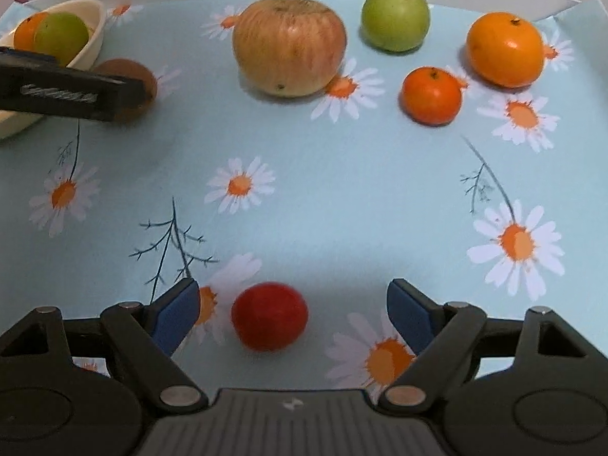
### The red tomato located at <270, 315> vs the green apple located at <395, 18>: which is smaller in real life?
red tomato

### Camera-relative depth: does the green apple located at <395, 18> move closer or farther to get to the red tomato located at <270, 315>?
closer

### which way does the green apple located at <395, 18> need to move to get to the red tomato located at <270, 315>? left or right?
left

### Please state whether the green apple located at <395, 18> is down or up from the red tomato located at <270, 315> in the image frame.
up

